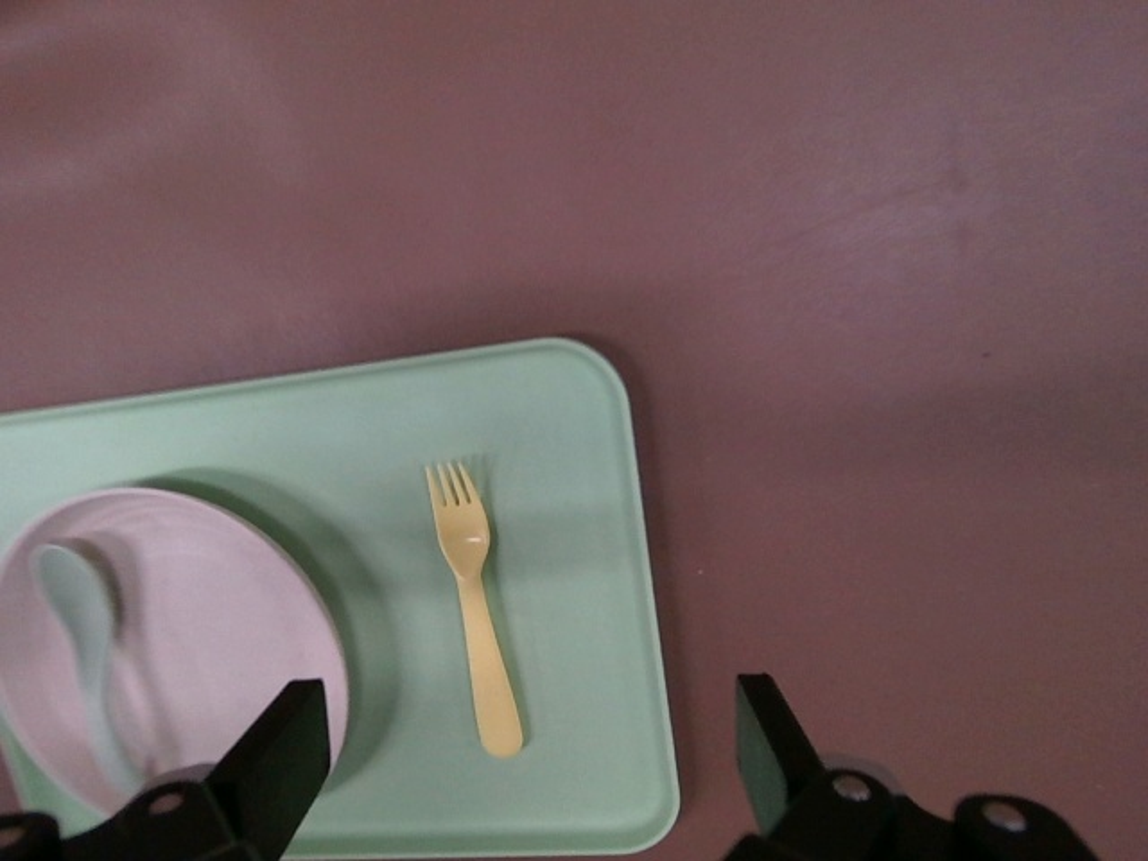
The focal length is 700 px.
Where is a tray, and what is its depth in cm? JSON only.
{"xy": [576, 447], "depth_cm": 32.1}
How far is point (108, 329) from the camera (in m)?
0.34
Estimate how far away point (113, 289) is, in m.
0.34
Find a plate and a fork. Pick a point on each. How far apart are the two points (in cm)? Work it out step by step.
Plate: pixel (214, 628), depth ≈ 36.7 cm
Fork: pixel (476, 608), depth ≈ 34.0 cm
Gap in the image plane ≈ 14.5 cm
Depth gap = 36.7 - 34.0 = 2.7 cm
Distance = √(gap in the image plane² + depth gap²) = √(14.5² + 2.7²) = 14.7 cm
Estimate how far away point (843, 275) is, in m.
0.29
